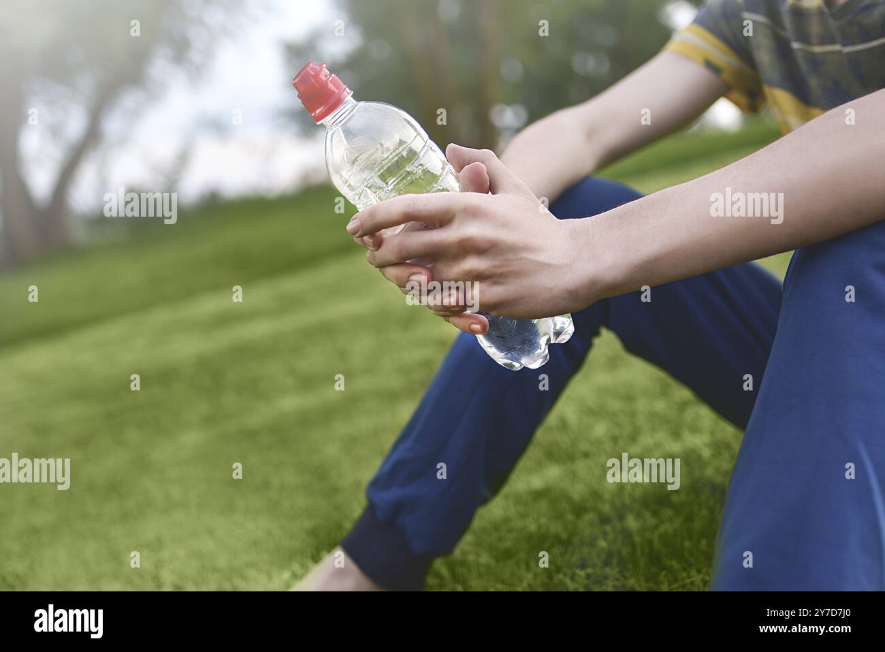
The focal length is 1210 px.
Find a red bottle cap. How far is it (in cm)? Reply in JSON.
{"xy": [319, 90], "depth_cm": 89.7}
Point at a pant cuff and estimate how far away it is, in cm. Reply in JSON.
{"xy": [385, 554], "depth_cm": 105.5}
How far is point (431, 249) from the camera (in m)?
0.824
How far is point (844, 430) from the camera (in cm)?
75.1
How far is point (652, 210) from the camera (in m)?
0.821
